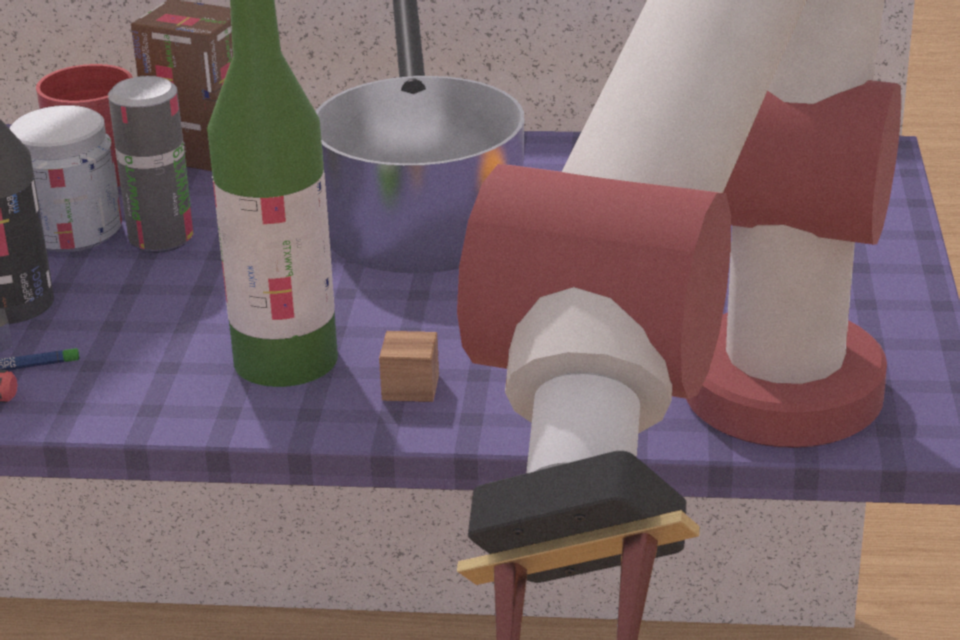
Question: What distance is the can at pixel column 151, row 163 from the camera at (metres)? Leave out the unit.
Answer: 1.46

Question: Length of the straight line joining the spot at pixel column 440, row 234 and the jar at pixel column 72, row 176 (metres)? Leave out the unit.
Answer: 0.29

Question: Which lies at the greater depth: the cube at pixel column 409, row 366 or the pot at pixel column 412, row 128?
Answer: pot

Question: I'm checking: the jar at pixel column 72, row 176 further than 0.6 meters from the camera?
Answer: Yes

